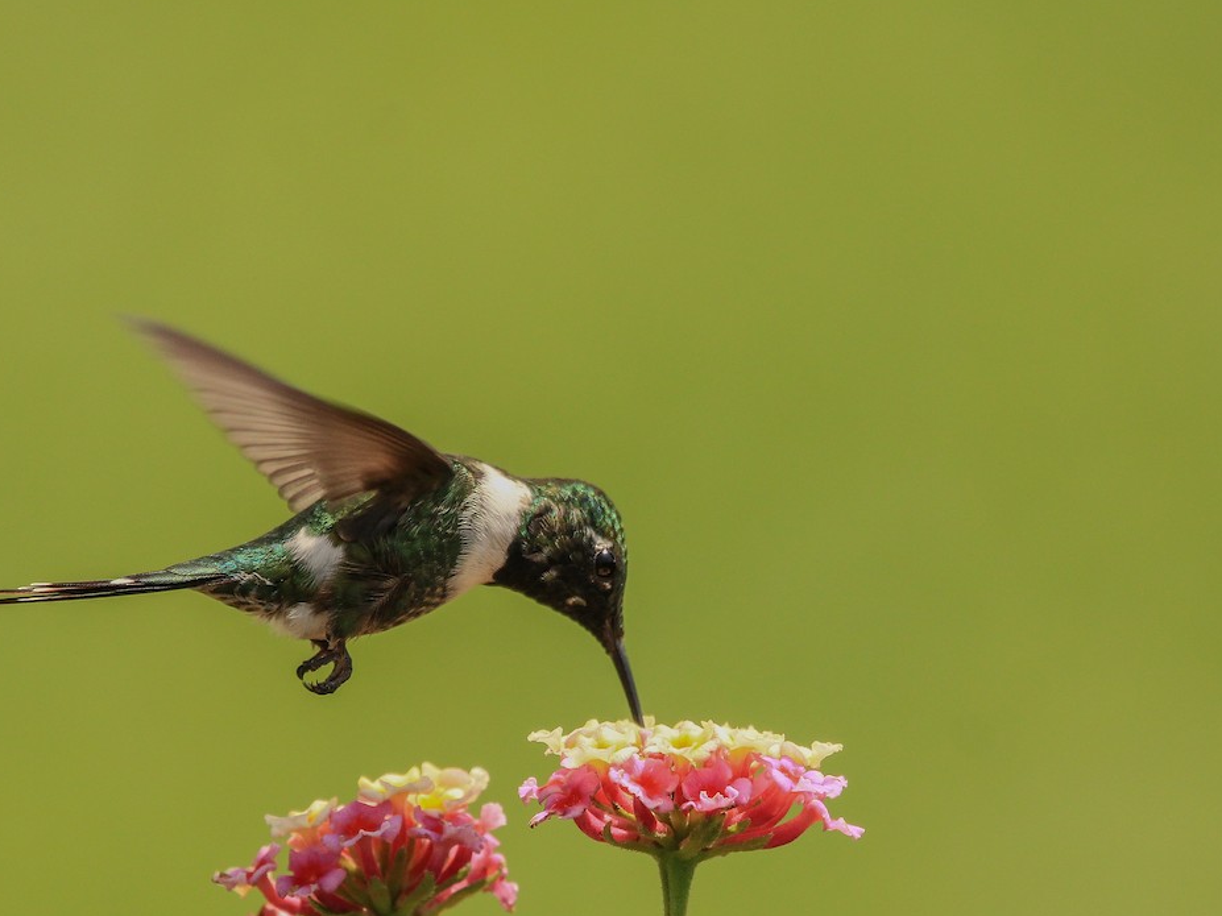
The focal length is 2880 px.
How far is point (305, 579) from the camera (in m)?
0.400
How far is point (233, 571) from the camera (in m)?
0.400
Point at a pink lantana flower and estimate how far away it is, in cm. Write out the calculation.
Location: (684, 788)
Edge pixels: (530, 778), (837, 794)
Apparent size = sqrt((837 - 530)^2 + (794 - 778)^2) = 307 px
True size ≈ 3.3 cm
Distance = focal length * true size / apparent size = 2880 * 3.3 / 307 = 31.0 cm
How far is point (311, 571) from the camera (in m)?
0.400
